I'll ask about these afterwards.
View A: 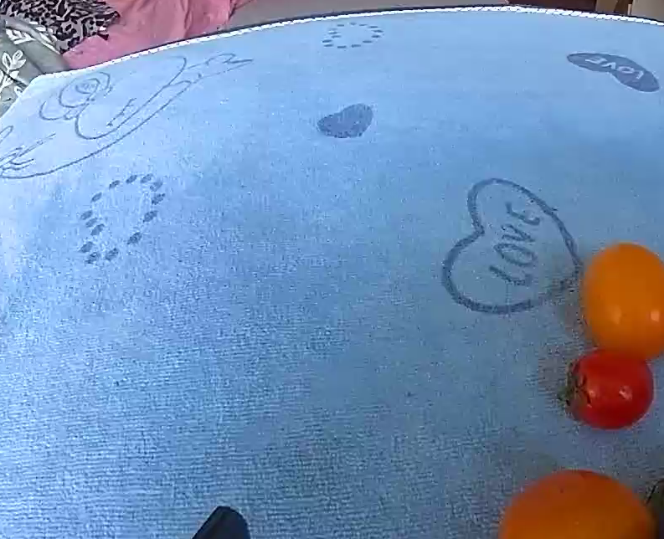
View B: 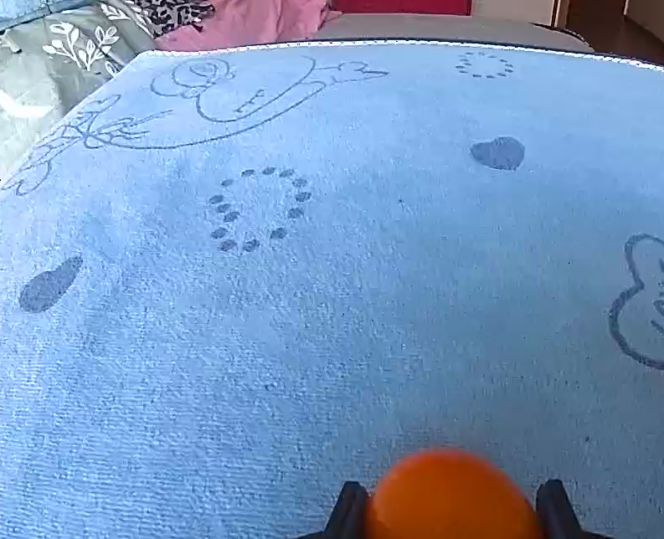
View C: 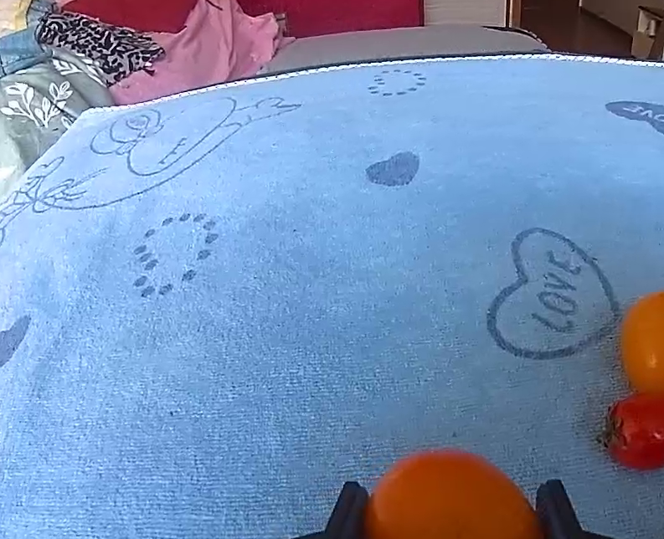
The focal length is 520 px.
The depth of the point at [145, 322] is 22.9 centimeters.
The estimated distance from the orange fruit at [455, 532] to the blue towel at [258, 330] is 13.7 centimeters.
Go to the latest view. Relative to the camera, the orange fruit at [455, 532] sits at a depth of 9.0 centimeters.
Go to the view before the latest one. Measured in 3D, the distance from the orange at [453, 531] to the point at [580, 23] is 468.0 centimeters.
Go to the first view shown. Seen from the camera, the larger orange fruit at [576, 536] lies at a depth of 9.0 centimeters.
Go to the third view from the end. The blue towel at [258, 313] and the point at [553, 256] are 12.0 centimeters apart.
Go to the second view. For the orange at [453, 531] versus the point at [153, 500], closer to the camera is the orange at [453, 531].
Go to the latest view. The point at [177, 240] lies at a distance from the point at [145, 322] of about 6.1 centimeters.
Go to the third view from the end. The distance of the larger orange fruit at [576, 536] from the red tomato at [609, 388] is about 5.7 centimeters.
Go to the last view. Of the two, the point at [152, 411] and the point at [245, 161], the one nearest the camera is the point at [152, 411].
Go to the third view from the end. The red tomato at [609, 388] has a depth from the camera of 13.3 centimeters.
